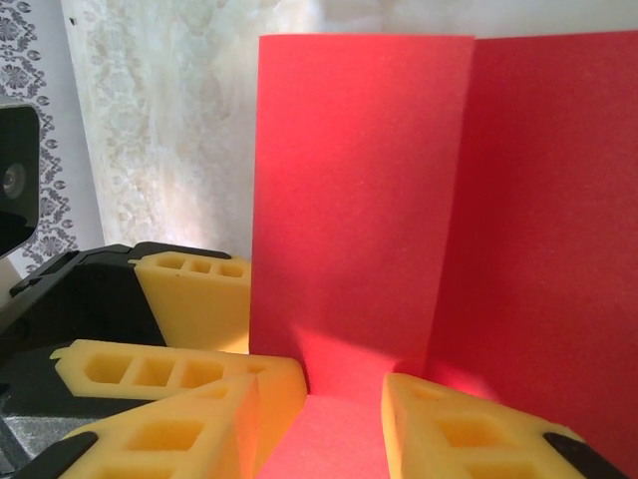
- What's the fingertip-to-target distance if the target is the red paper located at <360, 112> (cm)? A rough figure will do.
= 6
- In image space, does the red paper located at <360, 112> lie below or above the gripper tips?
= above
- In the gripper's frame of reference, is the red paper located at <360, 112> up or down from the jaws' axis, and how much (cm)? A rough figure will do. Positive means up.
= 6
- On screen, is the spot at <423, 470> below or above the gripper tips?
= below
